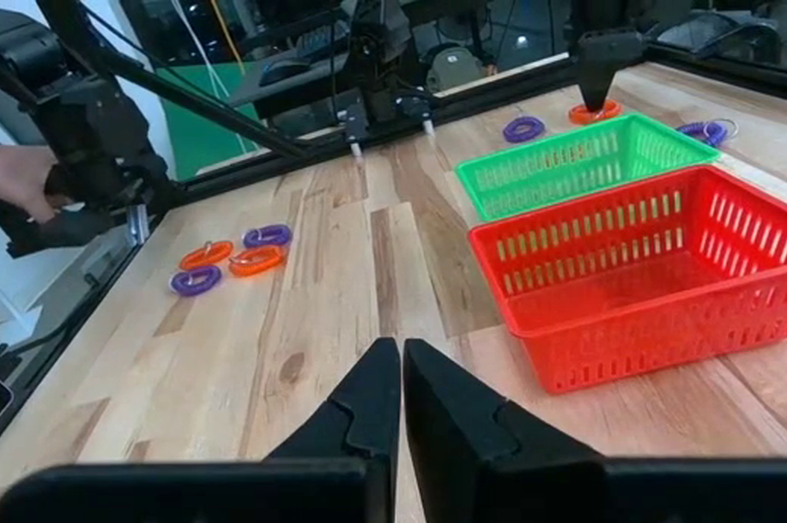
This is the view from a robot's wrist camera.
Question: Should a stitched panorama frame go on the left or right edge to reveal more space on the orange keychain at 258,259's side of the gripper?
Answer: left

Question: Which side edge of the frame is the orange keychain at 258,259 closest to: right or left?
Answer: left

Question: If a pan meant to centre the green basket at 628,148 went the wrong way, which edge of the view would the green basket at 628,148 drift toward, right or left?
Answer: right

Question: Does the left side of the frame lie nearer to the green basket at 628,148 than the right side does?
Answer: no

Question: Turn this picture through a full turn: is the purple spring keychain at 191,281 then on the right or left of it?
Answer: left

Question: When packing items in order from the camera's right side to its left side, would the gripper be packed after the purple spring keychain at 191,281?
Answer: no

